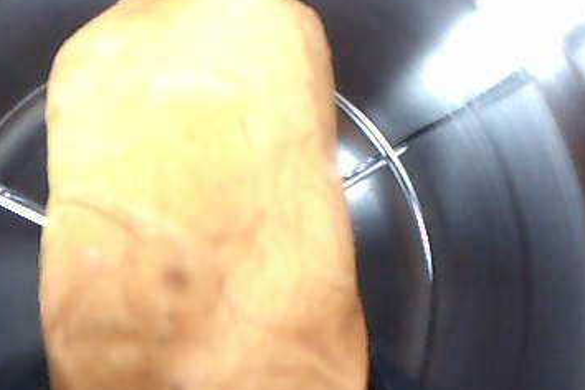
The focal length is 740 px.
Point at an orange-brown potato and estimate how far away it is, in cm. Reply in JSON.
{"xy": [197, 252], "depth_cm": 9.5}
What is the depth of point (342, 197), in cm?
10.6
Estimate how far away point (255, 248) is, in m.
0.097
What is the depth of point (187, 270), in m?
0.095
